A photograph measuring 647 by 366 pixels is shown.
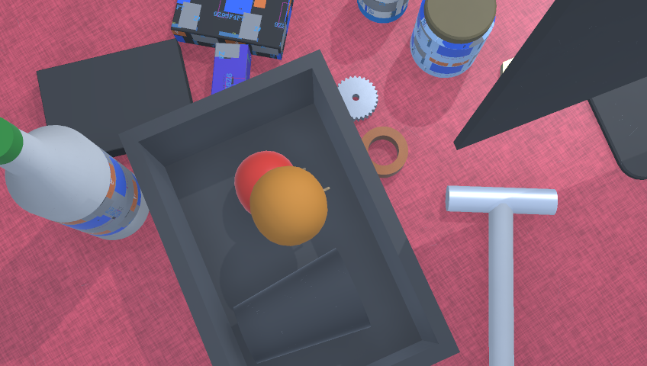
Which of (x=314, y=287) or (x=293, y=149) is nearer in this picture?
(x=314, y=287)

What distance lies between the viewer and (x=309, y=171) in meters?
0.81

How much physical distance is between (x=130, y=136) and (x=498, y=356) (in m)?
0.41

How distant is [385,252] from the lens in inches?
30.08

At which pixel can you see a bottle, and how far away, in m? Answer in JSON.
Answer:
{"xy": [71, 181], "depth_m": 0.598}

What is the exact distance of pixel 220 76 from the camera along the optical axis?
0.79m

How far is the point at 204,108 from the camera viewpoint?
2.300ft

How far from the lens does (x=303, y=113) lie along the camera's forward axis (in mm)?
821

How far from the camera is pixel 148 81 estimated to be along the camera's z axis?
801 mm

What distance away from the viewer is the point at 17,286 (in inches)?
31.20

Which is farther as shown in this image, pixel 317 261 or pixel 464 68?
pixel 464 68

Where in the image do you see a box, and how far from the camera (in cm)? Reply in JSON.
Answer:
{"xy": [115, 91], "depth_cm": 80.0}

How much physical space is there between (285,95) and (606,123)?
0.34m

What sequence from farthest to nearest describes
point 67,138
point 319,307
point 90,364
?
point 90,364, point 319,307, point 67,138

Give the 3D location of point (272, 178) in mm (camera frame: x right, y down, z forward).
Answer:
(-45, -4, 684)

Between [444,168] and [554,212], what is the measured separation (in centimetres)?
12.0

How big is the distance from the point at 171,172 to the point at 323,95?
0.20 metres

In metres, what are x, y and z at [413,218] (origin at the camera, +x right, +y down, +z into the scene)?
(0.095, 0.037, 0.804)

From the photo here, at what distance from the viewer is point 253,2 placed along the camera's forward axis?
80.6 cm
